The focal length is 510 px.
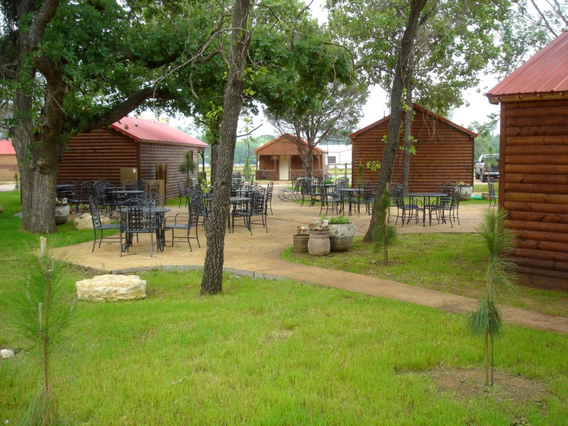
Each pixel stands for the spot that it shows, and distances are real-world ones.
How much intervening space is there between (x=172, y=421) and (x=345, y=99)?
93.9 ft

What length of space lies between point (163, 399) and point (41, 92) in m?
9.35

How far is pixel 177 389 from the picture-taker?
358 centimetres

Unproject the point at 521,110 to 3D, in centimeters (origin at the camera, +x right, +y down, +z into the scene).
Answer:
(336, -145, 720)

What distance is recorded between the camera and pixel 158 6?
14.6 meters

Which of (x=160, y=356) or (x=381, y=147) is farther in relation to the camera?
(x=381, y=147)

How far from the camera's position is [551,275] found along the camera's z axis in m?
7.05

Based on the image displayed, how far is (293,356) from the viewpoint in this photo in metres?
4.20

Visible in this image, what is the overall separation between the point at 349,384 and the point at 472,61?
20295 mm

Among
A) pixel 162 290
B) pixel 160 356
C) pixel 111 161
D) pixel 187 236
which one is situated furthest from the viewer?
pixel 111 161

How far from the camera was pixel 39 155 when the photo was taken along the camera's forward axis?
11.9 meters

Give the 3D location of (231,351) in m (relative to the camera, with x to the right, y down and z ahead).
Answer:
(-0.44, 1.18, 4.31)

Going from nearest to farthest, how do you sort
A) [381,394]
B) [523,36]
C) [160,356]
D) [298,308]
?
1. [381,394]
2. [160,356]
3. [298,308]
4. [523,36]

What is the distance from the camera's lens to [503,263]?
4.31m

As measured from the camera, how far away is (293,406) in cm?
332

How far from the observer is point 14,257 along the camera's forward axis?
8.65 metres

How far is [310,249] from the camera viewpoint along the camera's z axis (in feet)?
30.8

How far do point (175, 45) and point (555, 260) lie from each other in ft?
30.0

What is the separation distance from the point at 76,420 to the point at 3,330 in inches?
88.6

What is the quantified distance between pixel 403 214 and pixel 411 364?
31.5ft

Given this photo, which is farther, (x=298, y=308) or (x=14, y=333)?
(x=298, y=308)

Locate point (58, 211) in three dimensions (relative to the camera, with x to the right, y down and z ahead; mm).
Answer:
(-5951, -51, 13414)
